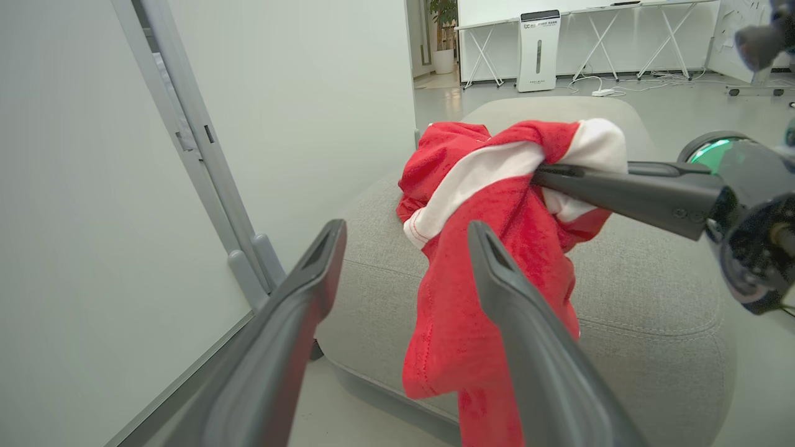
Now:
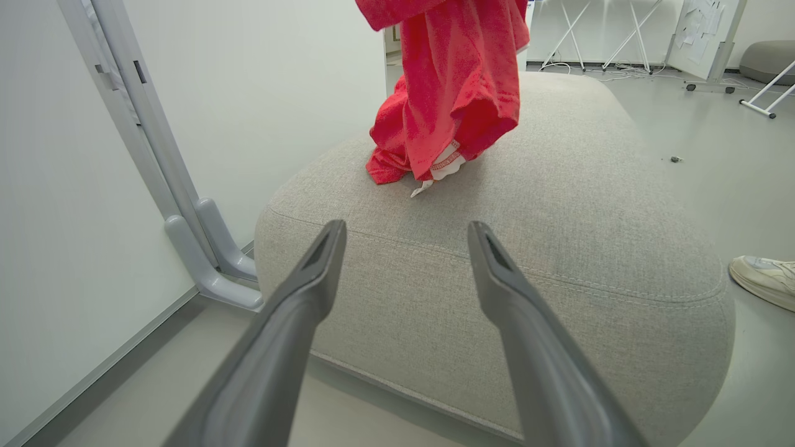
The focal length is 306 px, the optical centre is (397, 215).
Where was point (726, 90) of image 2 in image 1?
[775, 93]
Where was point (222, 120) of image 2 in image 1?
[273, 166]
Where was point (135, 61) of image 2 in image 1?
[205, 125]
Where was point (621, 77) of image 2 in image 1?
[657, 86]
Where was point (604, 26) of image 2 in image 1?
[635, 35]
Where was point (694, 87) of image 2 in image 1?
[737, 92]
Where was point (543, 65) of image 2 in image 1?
[574, 79]
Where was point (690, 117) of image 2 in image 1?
[734, 125]
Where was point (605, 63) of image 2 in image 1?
[640, 72]
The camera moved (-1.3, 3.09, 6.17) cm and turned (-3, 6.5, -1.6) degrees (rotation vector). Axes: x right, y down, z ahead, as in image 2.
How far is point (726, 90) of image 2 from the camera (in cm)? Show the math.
In image 1: (775, 93)
Lens distortion: too large to triangulate
Depth by eye ≈ 211.3 cm
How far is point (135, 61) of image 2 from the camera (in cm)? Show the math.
In image 1: (205, 125)
Lens distortion: too large to triangulate
Depth by eye ≈ 46.0 cm
